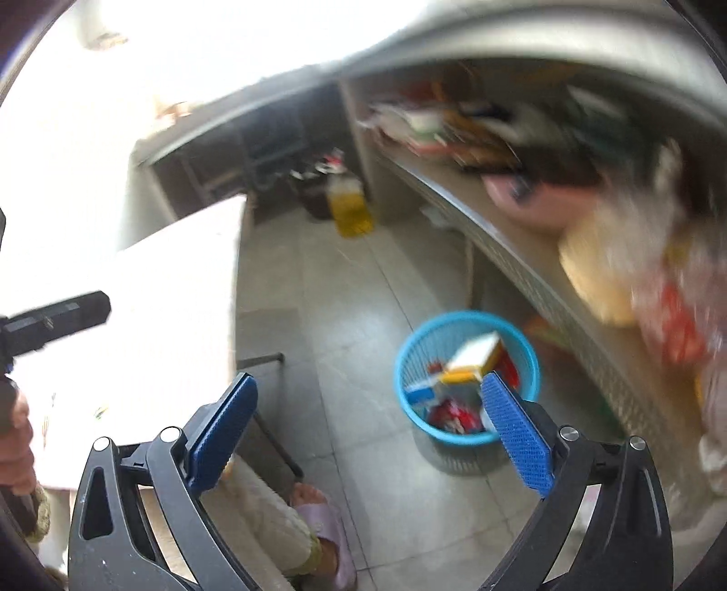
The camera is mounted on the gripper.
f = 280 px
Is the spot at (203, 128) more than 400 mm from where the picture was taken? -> yes
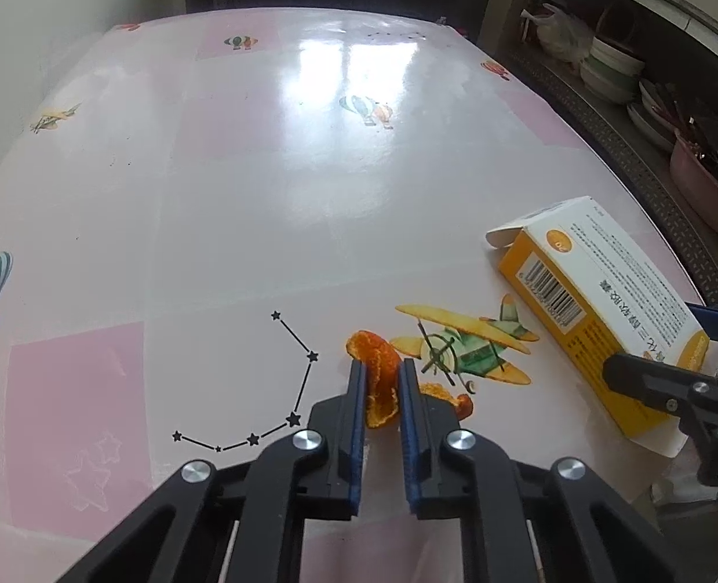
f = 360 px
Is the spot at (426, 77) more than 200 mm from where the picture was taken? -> yes
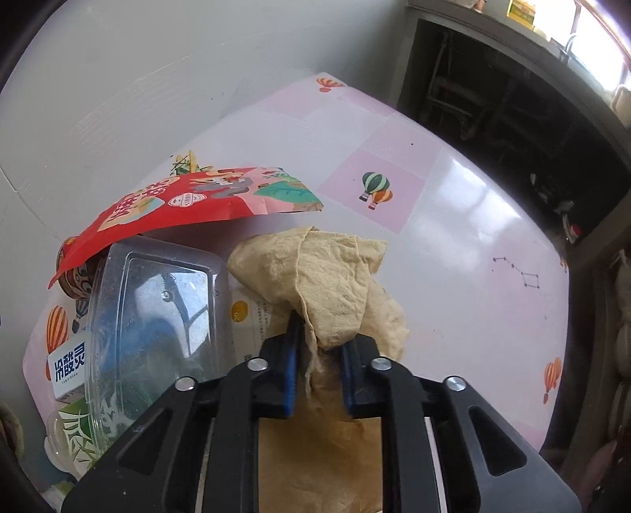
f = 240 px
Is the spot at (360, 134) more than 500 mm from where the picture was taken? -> no
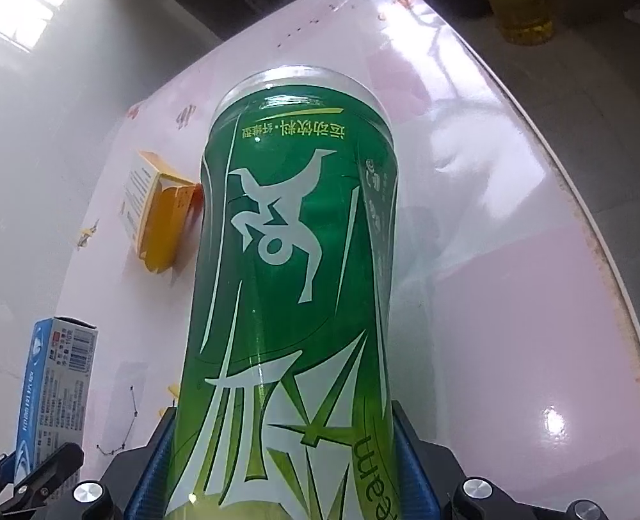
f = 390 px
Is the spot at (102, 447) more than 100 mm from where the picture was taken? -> yes
